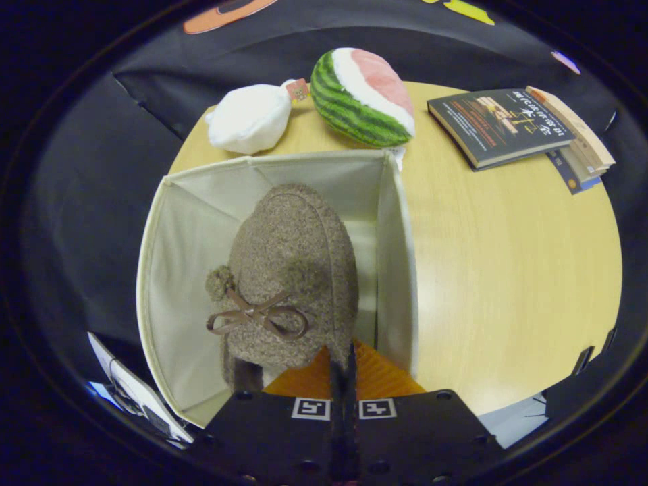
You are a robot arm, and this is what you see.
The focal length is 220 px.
Which is further off, pixel x=225, y=159 or the round wooden table at pixel x=513, y=270? Answer in a sentence.
The more distant is pixel x=225, y=159.
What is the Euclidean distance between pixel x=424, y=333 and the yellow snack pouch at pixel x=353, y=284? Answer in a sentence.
The camera can't see the yellow snack pouch from here.
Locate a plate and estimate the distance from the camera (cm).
This image doesn't seem to have a plate in it.
